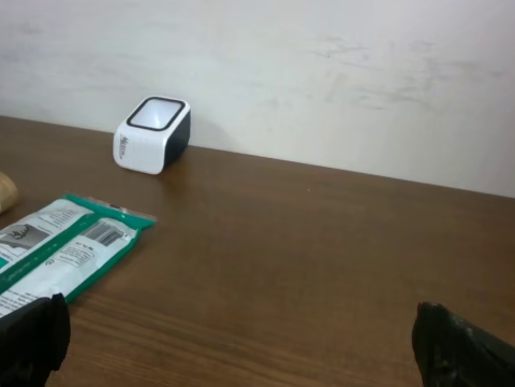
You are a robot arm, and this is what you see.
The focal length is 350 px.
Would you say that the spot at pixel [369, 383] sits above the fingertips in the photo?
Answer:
no
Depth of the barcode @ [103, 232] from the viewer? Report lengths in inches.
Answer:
14.7 inches
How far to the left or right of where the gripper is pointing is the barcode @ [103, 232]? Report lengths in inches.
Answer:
left by 5.6 inches
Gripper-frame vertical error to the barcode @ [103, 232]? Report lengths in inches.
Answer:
down by 4.9 inches
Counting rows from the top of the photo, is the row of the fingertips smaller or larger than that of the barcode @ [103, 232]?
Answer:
larger
